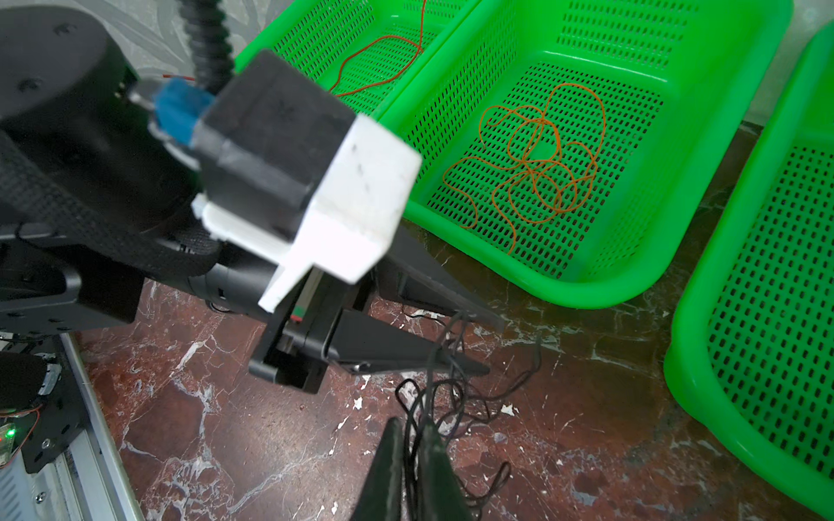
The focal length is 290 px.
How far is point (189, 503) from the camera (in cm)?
29.2
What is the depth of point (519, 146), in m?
0.364
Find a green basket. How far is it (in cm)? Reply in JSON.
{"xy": [673, 62], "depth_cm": 33.8}
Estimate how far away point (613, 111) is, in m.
0.358
